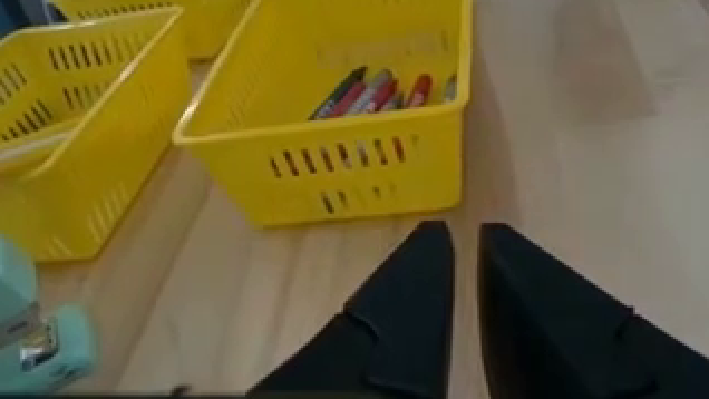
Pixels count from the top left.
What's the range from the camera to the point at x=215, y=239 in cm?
31.6
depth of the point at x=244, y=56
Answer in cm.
33.9
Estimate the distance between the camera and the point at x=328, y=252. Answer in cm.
29.2
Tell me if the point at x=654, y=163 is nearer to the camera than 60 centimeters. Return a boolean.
true
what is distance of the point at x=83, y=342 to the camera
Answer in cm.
27.6
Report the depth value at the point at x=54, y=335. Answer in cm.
27.8
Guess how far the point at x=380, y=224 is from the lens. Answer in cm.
29.7
